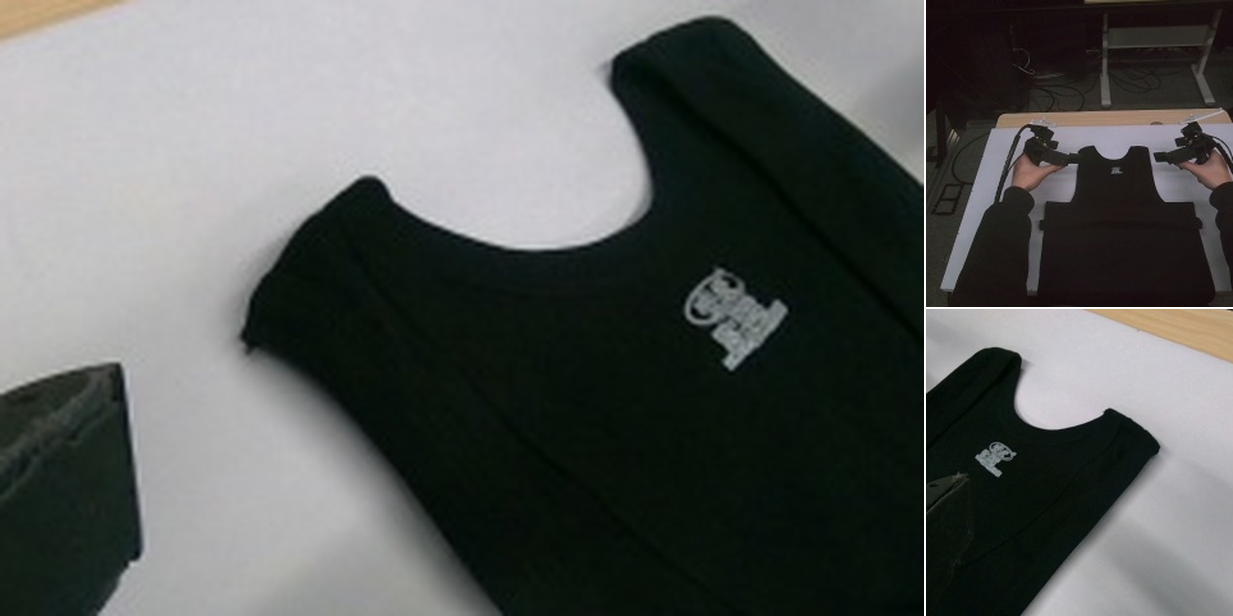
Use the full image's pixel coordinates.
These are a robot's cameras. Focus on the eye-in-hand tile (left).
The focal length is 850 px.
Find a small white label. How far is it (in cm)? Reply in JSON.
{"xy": [734, 317], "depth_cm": 23.3}
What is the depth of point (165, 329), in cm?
19.2
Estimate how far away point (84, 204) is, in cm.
20.4
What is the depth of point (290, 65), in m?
0.248
